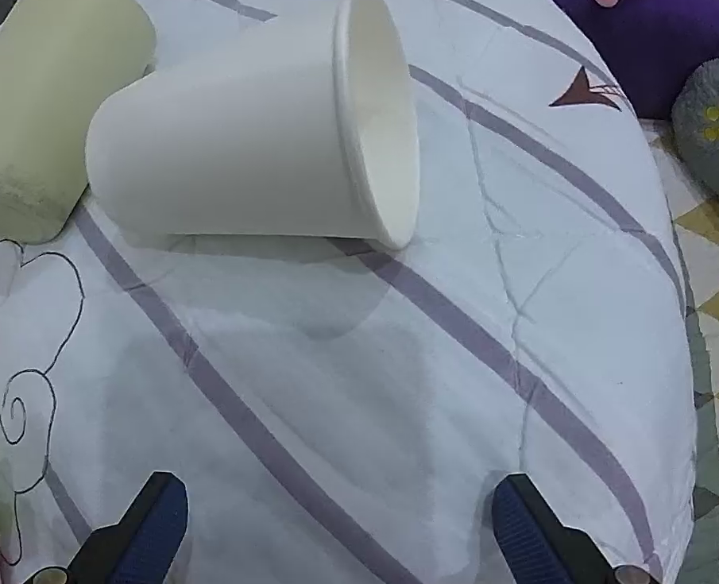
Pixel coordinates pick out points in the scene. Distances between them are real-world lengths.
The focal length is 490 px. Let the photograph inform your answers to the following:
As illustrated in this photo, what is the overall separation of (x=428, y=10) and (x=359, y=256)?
131mm

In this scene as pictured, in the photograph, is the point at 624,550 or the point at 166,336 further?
the point at 166,336

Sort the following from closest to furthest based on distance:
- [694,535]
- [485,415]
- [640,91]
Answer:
1. [485,415]
2. [694,535]
3. [640,91]

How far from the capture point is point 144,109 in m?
0.117

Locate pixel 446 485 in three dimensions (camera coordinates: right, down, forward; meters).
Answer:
(0.023, 0.049, 0.116)

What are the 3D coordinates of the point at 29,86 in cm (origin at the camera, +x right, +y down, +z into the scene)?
(-12.0, -8.2, 14.1)

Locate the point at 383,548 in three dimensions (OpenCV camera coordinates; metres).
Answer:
(0.007, 0.064, 0.112)

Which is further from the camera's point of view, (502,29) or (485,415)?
(502,29)

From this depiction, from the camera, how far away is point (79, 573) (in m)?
0.067

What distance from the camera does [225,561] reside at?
0.378 ft

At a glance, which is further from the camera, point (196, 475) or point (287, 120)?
point (196, 475)

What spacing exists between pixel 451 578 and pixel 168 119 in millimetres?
137

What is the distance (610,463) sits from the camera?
115mm

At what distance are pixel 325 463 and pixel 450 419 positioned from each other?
35 mm

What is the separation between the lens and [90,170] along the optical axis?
0.414 ft

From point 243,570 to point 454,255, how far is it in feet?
0.352

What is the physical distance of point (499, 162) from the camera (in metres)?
0.155

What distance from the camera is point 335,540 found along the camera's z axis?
11.4 cm

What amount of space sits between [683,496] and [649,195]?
4.43 inches

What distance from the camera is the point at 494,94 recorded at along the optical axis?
0.549ft

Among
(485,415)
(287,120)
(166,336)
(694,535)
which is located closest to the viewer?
(287,120)

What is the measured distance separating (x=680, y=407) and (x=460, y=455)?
79 millimetres

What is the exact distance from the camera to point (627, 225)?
0.142 metres
